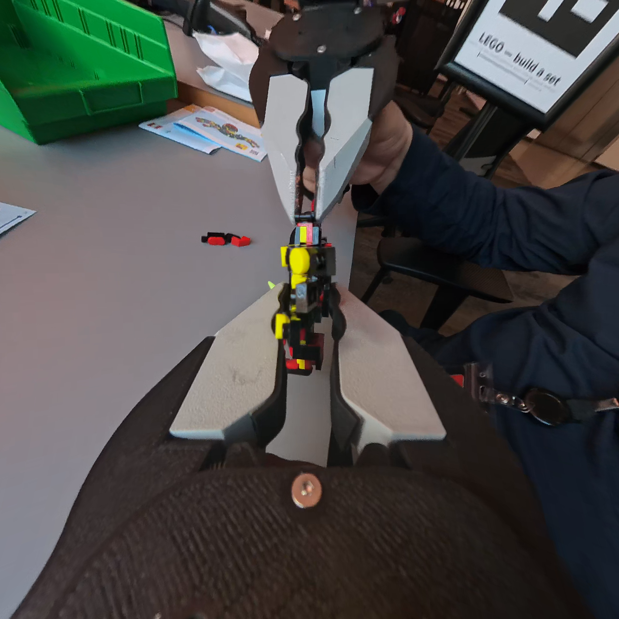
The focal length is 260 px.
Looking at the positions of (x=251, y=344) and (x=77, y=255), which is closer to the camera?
(x=251, y=344)

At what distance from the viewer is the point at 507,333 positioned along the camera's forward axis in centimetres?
28.2

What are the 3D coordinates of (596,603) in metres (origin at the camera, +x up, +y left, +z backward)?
(-0.197, -0.192, -0.174)

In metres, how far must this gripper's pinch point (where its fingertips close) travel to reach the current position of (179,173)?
0.27

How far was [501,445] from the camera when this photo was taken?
0.201 feet

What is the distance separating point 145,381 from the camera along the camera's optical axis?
0.17 metres

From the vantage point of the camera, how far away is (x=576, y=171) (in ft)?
12.86

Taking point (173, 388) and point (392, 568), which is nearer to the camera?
point (392, 568)

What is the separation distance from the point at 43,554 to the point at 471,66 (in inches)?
30.82

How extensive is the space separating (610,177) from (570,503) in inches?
13.73

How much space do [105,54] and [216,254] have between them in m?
0.40

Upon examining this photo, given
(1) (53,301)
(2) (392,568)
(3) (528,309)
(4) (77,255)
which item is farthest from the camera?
(3) (528,309)

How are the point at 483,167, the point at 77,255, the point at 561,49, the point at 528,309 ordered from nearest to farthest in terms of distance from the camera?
1. the point at 77,255
2. the point at 528,309
3. the point at 561,49
4. the point at 483,167

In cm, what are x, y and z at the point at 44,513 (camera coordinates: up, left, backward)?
(-9.7, 12.6, -12.4)

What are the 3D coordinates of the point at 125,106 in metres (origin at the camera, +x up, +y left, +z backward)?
(0.251, 0.228, -0.321)

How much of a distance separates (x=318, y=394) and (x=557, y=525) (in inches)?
7.91

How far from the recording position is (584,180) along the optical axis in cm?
31.6

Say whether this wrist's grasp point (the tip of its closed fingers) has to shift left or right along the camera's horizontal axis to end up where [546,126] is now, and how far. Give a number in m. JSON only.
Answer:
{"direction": "right", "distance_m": 0.450}

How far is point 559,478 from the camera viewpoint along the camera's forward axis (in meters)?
0.20

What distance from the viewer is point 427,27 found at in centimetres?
230.6

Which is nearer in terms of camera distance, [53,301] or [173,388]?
[173,388]

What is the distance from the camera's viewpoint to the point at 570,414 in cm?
20.6

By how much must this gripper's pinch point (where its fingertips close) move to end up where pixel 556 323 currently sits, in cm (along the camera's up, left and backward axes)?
(-2.9, -24.9, -11.0)

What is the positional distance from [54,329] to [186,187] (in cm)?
20.5

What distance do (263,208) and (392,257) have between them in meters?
0.22

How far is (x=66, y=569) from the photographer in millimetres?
43

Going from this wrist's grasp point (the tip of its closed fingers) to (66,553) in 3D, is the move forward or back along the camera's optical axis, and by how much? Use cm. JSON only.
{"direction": "back", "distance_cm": 10.7}
